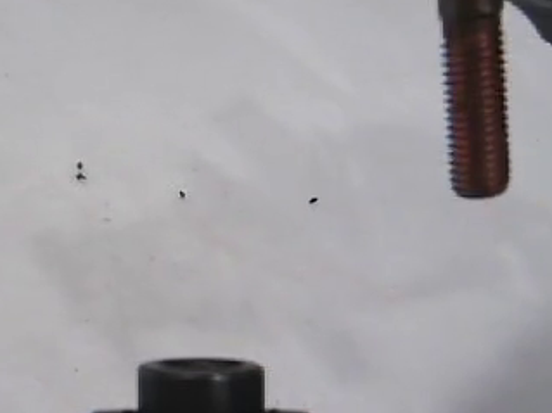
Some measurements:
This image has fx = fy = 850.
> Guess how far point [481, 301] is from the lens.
36.5 cm
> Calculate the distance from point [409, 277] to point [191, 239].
9.5 cm
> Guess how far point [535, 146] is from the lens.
50.5 cm
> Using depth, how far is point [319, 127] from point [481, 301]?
12.2 cm
